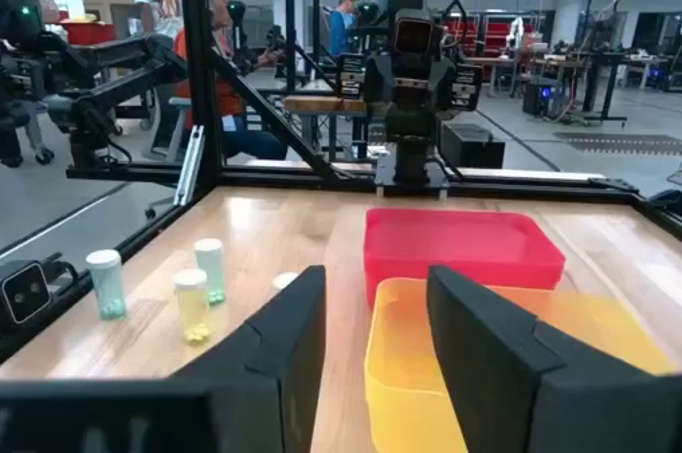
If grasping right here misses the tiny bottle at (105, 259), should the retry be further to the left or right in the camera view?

left

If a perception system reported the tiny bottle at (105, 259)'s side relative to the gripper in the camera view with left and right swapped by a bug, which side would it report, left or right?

right

